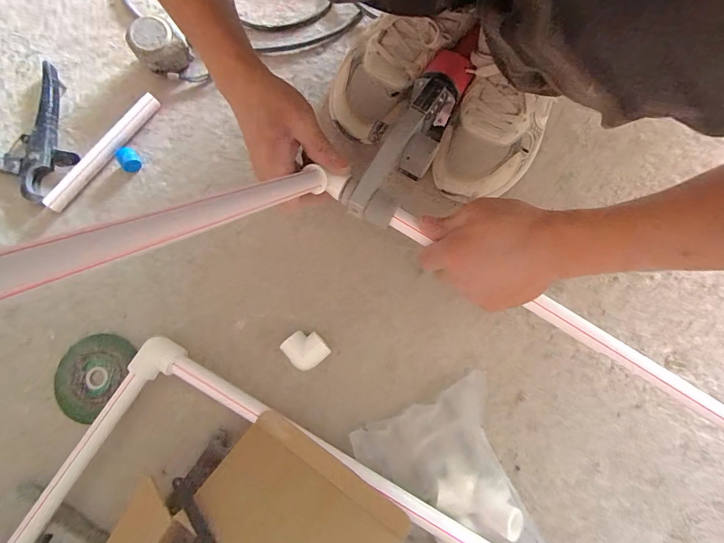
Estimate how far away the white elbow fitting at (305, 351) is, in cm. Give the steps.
Edge pixels: (293, 333), (318, 365)
True size: about 4.5 cm
Apparent size = sqrt((318 - 293)^2 + (365 - 333)^2) = 41 px
Focal length: about 360 px
Depth = focal length * true size / apparent size = 360 * 4.5 / 41 = 39.5 cm
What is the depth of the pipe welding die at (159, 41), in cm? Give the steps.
Edge pixels: (134, 20), (184, 70)
True size: about 9.2 cm
Apparent size = sqrt((184 - 134)^2 + (70 - 20)^2) = 71 px
Depth = focal length * true size / apparent size = 360 * 9.2 / 71 = 46.6 cm
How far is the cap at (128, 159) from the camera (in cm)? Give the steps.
Edge pixels: (121, 147), (136, 172)
True size: about 3.7 cm
Apparent size = sqrt((136 - 121)^2 + (172 - 147)^2) = 29 px
Depth = focal length * true size / apparent size = 360 * 3.7 / 29 = 45.9 cm
